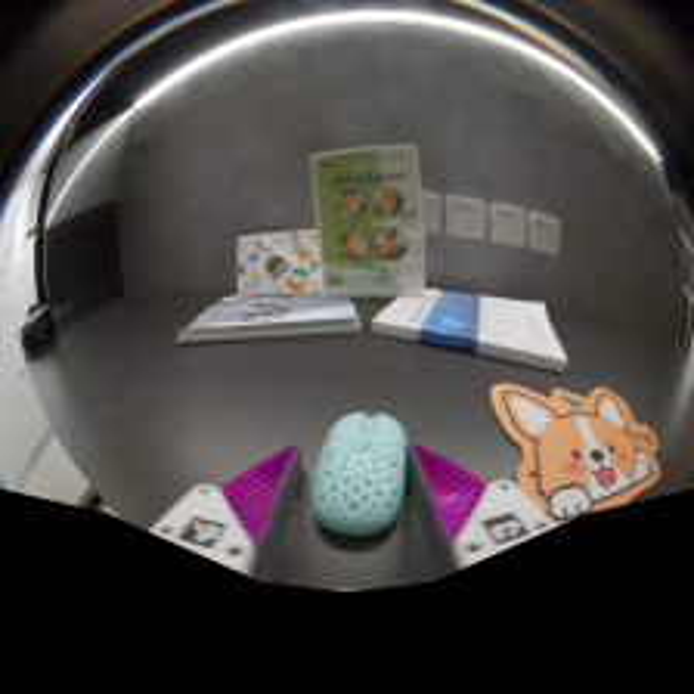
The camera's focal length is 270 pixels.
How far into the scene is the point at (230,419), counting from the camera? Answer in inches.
9.3 in.

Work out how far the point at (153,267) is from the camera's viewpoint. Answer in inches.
28.8 in.

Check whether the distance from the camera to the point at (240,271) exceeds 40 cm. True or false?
True.

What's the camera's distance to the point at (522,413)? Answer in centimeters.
22.7 cm.

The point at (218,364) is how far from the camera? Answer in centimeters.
33.7 cm.

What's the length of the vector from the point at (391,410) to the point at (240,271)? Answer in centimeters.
51.9 cm.

